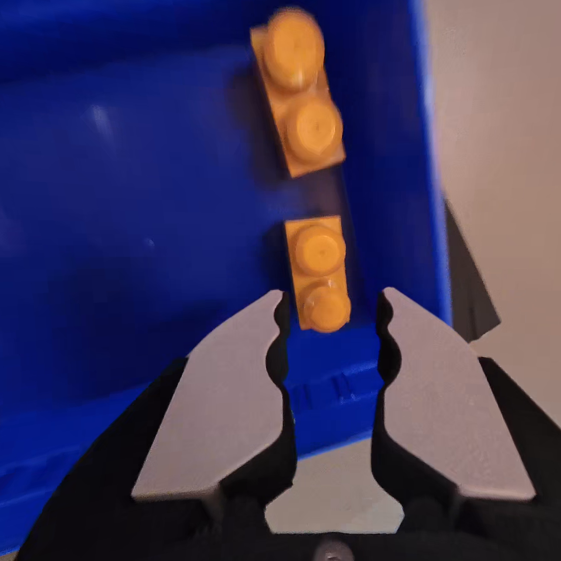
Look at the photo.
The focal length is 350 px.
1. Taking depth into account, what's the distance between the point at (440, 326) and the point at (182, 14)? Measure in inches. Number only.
7.2
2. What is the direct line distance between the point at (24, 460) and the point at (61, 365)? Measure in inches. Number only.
2.3
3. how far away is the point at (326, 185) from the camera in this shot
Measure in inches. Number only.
9.2
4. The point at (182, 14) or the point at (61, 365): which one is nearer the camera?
point at (182, 14)
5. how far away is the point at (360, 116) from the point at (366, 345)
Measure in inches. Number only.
5.3
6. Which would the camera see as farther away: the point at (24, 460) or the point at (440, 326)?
point at (24, 460)
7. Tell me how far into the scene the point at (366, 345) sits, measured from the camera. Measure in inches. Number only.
8.9
